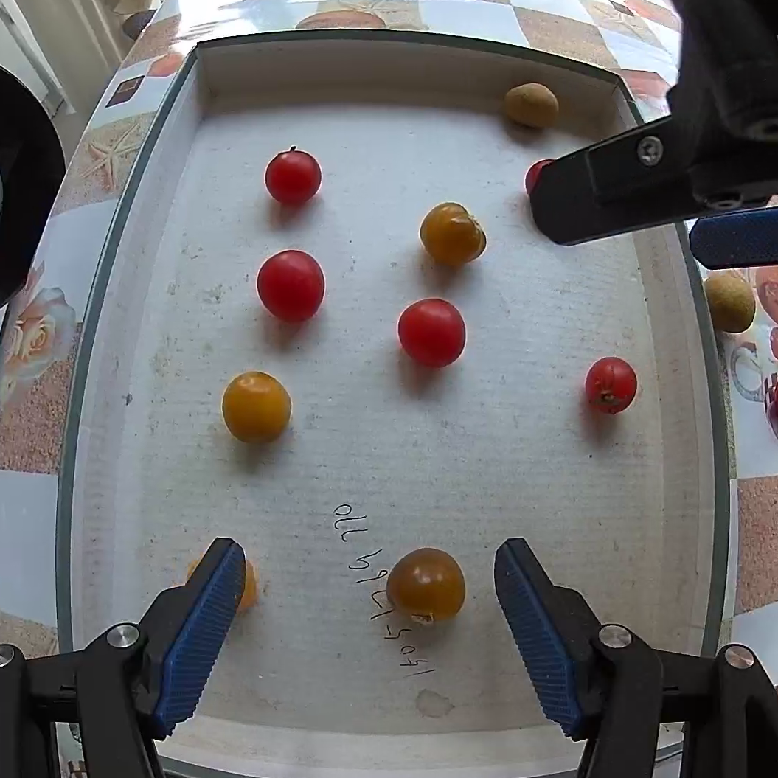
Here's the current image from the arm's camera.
1. Someone wants to drag the red tomato located at (289, 276) to the brown fruit located at (531, 104). Do they drag it right or left in the picture?
[A] right
[B] left
A
2. In screen terms, is the red tomato located at (289, 276) up or down from the brown fruit located at (531, 104)?
[A] down
[B] up
A
3. In the picture, would the brown fruit located at (531, 104) be moved right or left to get to the white tray located at (391, 459)?
[A] right
[B] left
B
4. In the wrist camera image, which vertical direction is the white tray located at (391, 459) from the brown fruit located at (531, 104)? Pick down or up.
[A] up
[B] down
B
